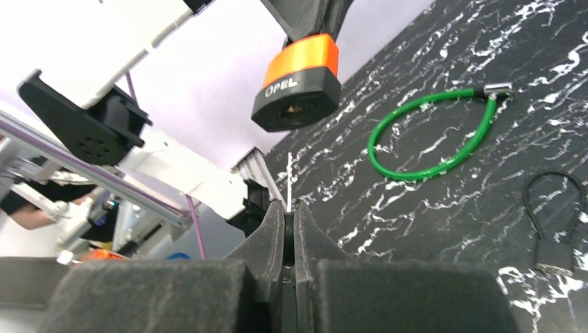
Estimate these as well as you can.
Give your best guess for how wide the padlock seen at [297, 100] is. Maybe 0.039m.
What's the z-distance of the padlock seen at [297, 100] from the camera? The camera is 0.140m from the padlock seen at [297, 100].
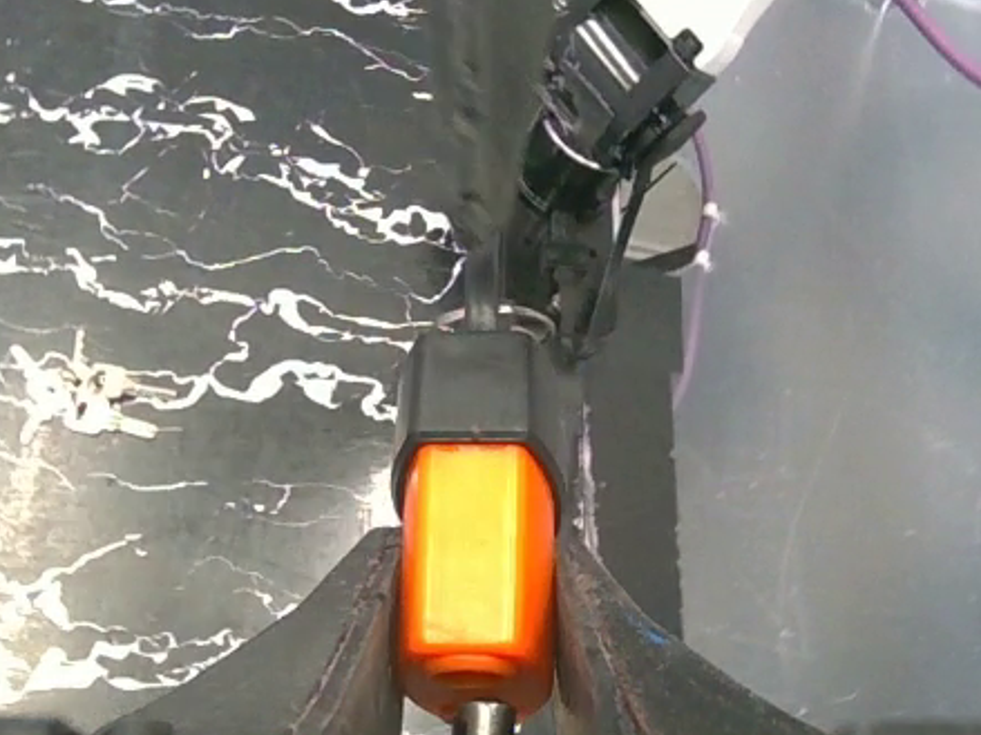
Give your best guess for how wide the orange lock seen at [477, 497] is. Maybe 0.018m.
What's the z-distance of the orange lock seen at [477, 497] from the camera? The camera is 0.114m from the orange lock seen at [477, 497].
